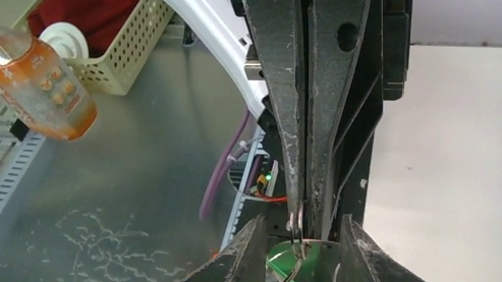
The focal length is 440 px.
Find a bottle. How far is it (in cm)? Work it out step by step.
Location: (22, 69)
Edge pixels: (1, 96), (50, 47)
Size in pixels = √((50 − 1)² + (96 − 47)²) = 69 px
Real size ≈ 9.0 cm
Depth = focal length × real size ÷ size in pixels = 440 × 9.0 ÷ 69 = 57.4 cm
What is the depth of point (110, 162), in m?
0.63
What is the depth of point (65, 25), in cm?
69.9
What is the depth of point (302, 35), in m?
0.15
